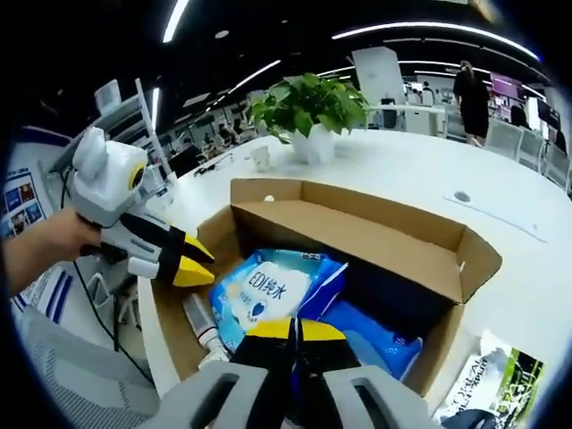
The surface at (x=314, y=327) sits 9.0 centimetres from the camera.
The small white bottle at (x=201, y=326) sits 17.3 centimetres from the camera.
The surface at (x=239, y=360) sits 5.8 centimetres from the camera.
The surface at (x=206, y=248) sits 25.3 centimetres from the camera.
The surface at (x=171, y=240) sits 17.8 centimetres from the camera.
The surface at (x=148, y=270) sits 13.1 centimetres from the camera.
